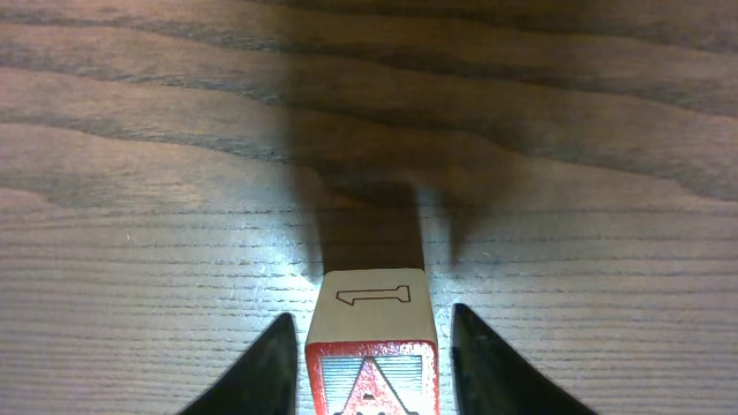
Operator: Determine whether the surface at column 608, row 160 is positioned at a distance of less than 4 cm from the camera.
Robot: no
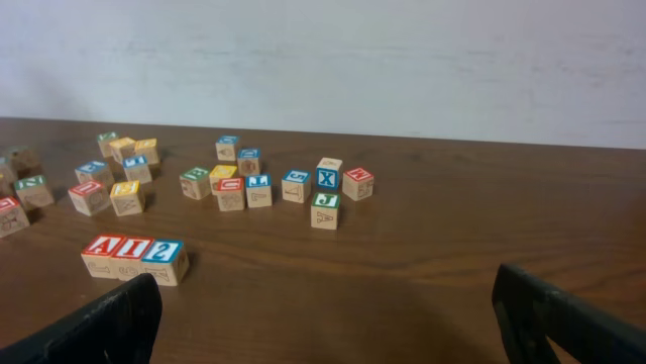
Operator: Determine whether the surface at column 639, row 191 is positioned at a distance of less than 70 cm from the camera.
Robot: yes
